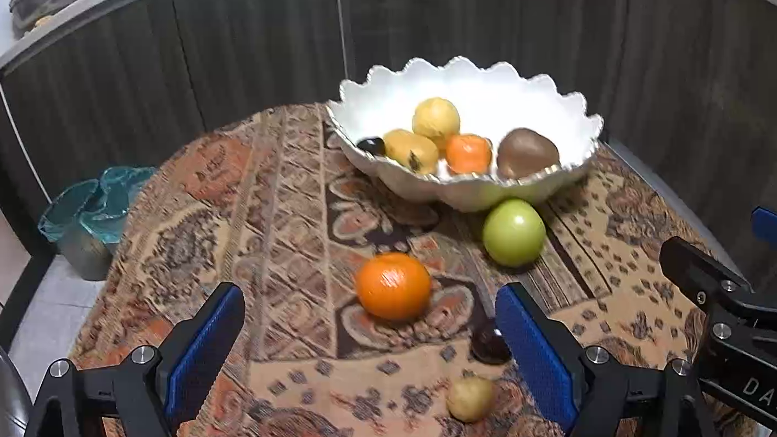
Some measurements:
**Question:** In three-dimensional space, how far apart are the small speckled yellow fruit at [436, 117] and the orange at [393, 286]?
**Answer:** 194 millimetres

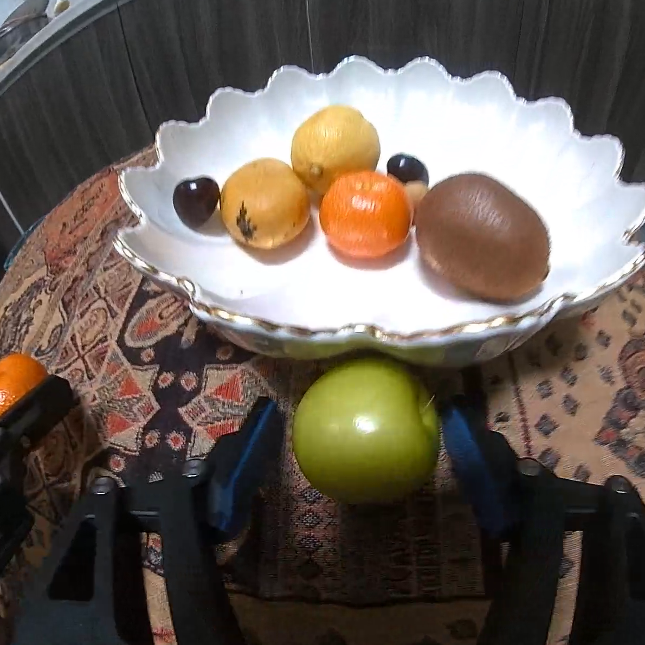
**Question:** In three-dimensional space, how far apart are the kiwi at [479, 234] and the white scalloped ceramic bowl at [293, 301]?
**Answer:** 87 millimetres

